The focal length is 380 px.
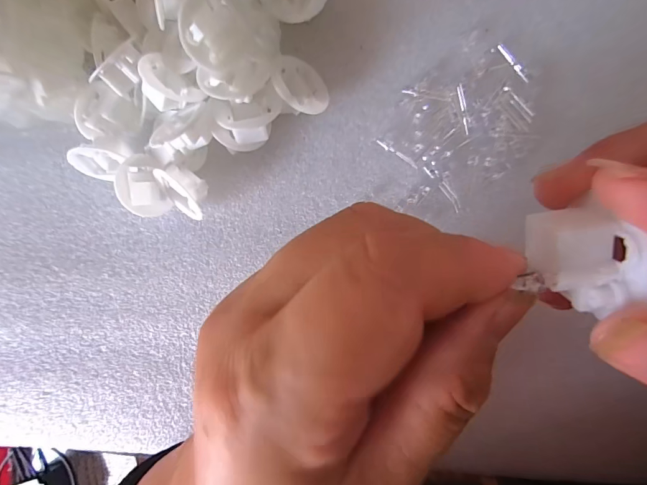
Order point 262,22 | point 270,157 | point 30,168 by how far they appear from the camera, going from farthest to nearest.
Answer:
point 30,168
point 270,157
point 262,22

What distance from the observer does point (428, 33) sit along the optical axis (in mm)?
191

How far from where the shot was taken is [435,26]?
190mm

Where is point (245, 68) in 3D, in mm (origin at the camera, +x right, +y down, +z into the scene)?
(-36, -81, 175)

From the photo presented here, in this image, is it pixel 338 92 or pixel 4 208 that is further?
pixel 4 208

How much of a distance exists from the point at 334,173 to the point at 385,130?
0.034m

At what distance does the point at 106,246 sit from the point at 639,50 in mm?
296

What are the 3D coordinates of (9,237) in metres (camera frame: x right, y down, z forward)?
(-0.195, -0.003, 0.233)

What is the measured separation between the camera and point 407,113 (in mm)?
191

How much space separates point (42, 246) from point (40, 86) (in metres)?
0.101

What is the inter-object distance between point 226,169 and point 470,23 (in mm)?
146

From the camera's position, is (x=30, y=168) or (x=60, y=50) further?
(x=30, y=168)

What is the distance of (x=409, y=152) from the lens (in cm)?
19.1

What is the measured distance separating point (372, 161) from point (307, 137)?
0.037 m

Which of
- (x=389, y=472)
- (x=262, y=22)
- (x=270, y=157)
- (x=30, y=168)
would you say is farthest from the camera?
(x=30, y=168)

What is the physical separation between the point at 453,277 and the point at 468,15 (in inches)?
6.76

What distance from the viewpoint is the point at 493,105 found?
184 millimetres

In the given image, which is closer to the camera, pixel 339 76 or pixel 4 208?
pixel 339 76

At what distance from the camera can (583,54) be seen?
0.180 m

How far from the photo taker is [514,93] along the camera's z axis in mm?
182

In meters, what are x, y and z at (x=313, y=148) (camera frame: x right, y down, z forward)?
(-0.006, -0.051, 0.201)

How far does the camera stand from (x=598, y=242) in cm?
8.7

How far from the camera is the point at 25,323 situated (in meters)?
0.231
